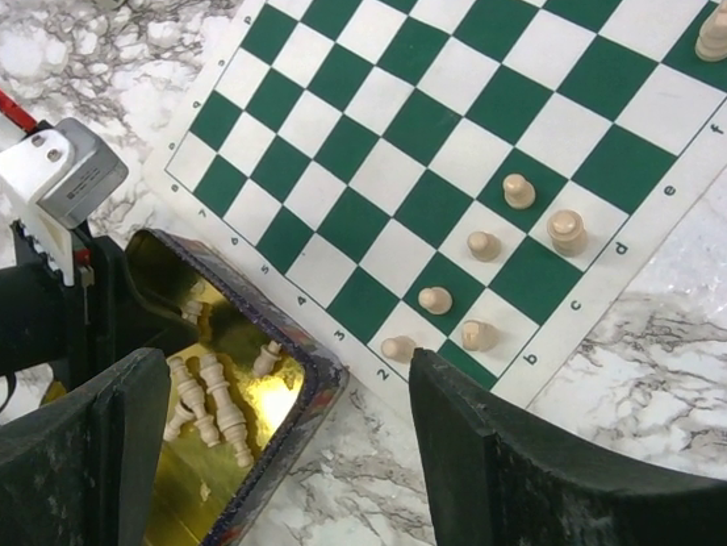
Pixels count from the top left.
pixel (551,454) range from camera (centimeters) = 8.0
camera-nearest of pixel (610,447) and pixel (404,40) = pixel (610,447)
camera-to-pixel (225,63) distance (centimeters) = 43.4
depth to pixel (360,279) (centimeters) = 36.9
distance from camera to pixel (224,461) (centimeters) = 38.5
pixel (224,461) ↔ pixel (610,447) distance (centimeters) = 24.1
